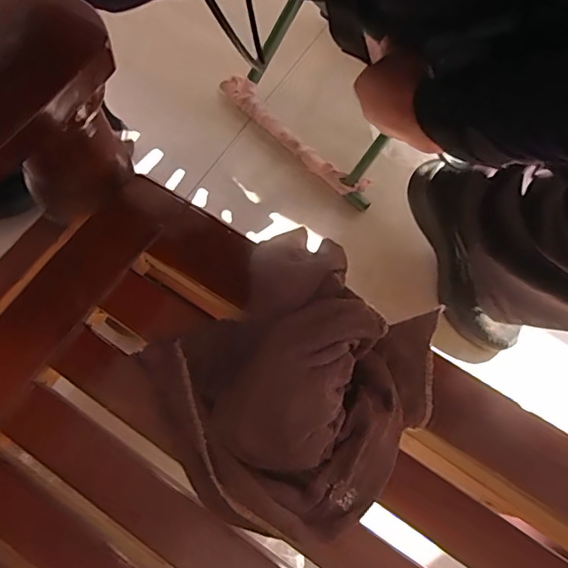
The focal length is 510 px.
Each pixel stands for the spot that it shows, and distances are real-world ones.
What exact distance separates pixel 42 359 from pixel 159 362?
3.10 inches

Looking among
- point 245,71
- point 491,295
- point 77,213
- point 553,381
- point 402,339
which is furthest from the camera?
point 245,71

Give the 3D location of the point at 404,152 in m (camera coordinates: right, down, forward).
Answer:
(0.171, -0.188, 0.733)

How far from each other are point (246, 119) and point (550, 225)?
493mm

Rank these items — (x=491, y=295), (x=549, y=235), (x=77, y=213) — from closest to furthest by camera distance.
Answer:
(x=77, y=213)
(x=549, y=235)
(x=491, y=295)

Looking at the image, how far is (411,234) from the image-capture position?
73.3 centimetres

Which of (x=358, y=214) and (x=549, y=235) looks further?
(x=358, y=214)

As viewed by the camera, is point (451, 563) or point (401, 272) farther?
point (401, 272)

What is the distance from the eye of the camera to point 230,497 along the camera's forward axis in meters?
0.292

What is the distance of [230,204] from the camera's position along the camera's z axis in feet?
2.451

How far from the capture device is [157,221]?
371 millimetres

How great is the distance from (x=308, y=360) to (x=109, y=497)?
18.0 cm

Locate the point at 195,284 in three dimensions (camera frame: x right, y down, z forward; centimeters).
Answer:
(-6.2, 0.0, 35.4)

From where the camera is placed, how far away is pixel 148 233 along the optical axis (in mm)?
366

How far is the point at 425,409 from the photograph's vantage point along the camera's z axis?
0.329 meters

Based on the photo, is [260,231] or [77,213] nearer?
[77,213]

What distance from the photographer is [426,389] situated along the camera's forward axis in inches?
13.23

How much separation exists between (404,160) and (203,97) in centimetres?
32.0

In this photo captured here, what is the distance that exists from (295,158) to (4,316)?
530 mm

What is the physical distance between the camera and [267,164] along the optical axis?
770mm

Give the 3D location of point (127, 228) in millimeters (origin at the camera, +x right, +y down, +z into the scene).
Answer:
(-113, -40, 362)

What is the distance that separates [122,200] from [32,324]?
10.8 cm

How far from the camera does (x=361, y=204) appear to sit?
2.465 feet
